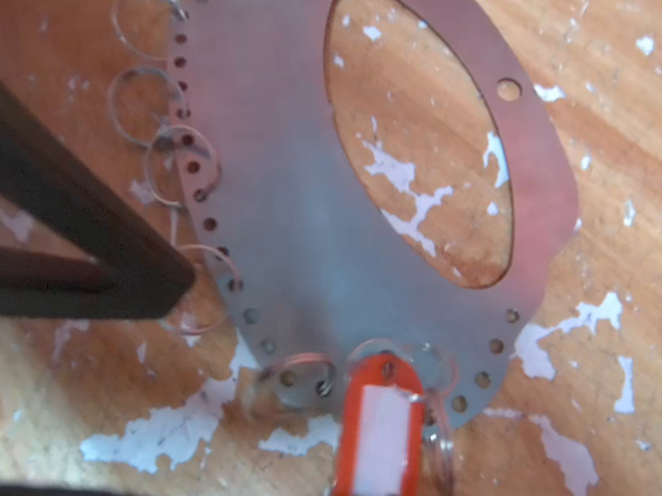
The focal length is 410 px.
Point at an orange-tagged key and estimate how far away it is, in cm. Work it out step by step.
Pixel: (378, 458)
Edges: (336, 462), (418, 473)
Span in the image = √((418 − 336)² + (473 − 462)²) = 83 px
Real span ≈ 2.0 cm
Distance = focal length × real span / span in the image = 410 × 2.0 / 83 = 9.9 cm
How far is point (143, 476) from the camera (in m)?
0.105
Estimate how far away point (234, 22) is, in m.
0.149
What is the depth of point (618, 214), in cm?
13.0
